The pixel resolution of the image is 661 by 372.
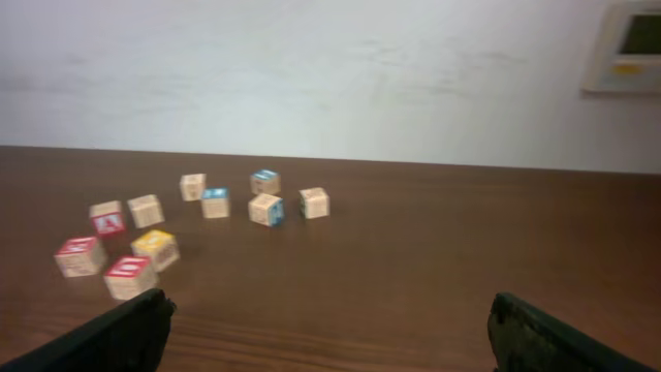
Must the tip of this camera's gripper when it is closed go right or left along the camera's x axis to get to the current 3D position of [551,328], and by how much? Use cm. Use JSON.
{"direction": "right", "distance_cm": 4.8}

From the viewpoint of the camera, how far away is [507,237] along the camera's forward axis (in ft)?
1.386

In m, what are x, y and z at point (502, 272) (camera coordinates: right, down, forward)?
(0.192, 0.096, 0.365)

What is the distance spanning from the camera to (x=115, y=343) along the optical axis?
0.072 metres

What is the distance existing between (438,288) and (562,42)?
434mm

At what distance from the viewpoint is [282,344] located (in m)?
0.286

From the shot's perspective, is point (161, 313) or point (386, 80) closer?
point (161, 313)

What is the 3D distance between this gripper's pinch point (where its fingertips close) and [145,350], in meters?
0.047

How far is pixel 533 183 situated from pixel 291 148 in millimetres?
425

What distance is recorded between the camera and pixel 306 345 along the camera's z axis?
0.285 metres

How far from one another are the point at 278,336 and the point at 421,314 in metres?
0.134

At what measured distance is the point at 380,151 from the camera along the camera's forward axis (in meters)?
0.623

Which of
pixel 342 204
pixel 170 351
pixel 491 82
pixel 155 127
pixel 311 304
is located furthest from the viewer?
pixel 155 127

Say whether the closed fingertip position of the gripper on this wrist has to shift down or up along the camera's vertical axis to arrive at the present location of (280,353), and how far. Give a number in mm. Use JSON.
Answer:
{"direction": "down", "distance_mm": 106}

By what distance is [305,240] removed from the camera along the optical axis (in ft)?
1.369

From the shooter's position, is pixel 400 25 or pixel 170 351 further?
pixel 400 25

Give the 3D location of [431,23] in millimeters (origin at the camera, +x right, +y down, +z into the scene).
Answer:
(160, -249, 512)

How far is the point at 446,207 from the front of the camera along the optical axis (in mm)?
486

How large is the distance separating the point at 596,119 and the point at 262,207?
1.835 ft

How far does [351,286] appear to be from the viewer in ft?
1.138

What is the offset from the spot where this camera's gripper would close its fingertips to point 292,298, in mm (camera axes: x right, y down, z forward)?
(-34, 77, 238)

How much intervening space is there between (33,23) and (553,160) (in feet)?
3.116

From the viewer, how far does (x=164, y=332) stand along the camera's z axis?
93 millimetres

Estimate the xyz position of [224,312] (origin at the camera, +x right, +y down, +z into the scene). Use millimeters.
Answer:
(-97, 121, 317)

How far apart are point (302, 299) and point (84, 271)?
0.784 ft

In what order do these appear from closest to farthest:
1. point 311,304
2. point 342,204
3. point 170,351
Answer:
point 170,351
point 311,304
point 342,204

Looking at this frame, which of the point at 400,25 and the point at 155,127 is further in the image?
the point at 155,127
